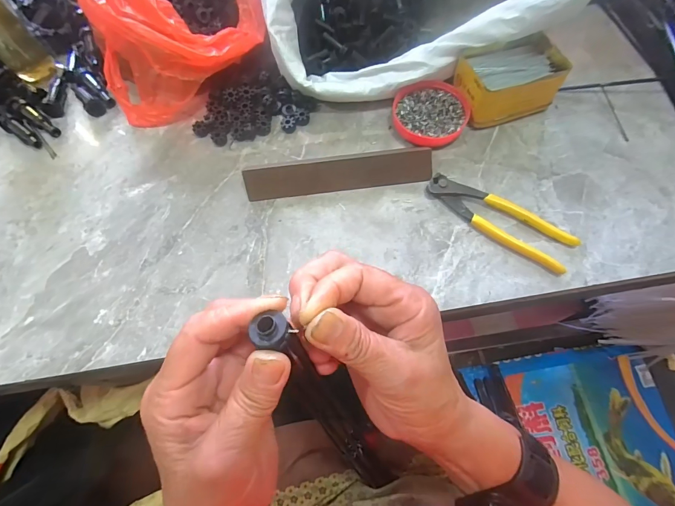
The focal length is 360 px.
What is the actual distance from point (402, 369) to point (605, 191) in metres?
0.38

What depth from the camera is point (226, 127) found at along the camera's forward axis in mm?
455

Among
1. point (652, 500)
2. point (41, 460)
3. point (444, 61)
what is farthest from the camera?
point (652, 500)

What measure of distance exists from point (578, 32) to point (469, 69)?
23.5cm

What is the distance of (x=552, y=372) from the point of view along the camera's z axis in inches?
41.77

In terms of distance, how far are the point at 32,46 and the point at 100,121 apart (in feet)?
0.49

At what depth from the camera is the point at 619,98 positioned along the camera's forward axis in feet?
1.51

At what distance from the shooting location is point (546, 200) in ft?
1.33

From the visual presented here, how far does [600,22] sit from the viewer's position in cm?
51.3

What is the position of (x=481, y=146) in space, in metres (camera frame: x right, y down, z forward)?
(0.177, -0.131, 0.437)

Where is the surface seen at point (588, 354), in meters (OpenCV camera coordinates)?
(0.762, 0.307, 1.075)

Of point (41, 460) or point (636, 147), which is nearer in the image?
point (636, 147)

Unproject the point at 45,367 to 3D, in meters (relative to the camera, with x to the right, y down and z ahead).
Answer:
(-0.292, 0.115, 0.356)

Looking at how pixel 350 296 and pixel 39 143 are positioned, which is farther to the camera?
pixel 39 143

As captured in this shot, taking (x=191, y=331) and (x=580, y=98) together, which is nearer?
(x=191, y=331)

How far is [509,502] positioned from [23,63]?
2.459 ft

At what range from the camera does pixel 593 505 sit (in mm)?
246

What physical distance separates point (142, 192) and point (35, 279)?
5.81 inches

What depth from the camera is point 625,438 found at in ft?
3.34

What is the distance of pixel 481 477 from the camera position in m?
0.23

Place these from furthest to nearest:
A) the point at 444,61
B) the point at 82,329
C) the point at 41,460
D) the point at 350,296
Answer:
the point at 41,460 → the point at 444,61 → the point at 82,329 → the point at 350,296

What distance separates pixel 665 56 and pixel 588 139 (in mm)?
179

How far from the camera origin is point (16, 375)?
0.35 meters
